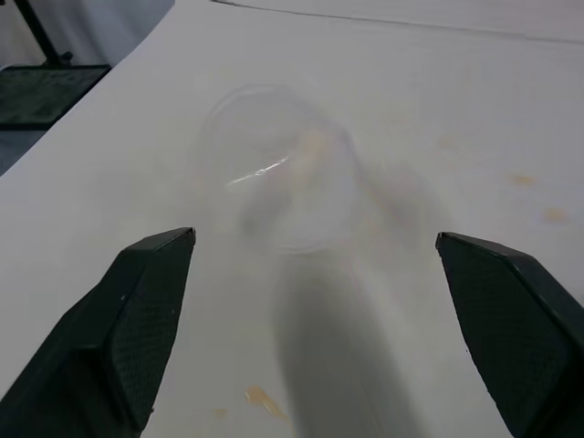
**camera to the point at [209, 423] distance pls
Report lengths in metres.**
The depth is 0.102 m.

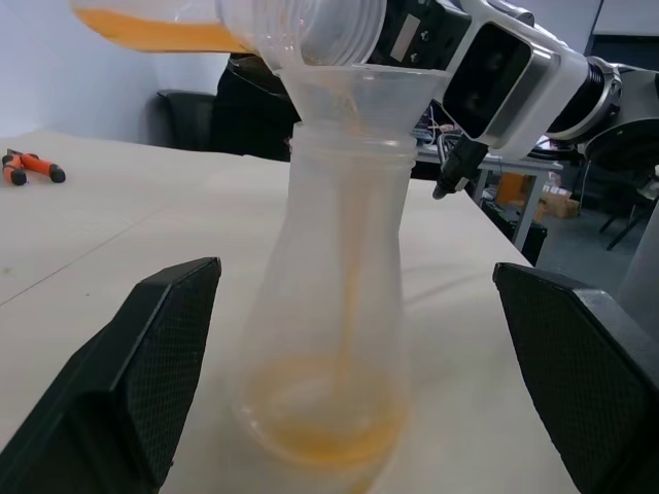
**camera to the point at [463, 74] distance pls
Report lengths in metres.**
The depth is 0.178 m.

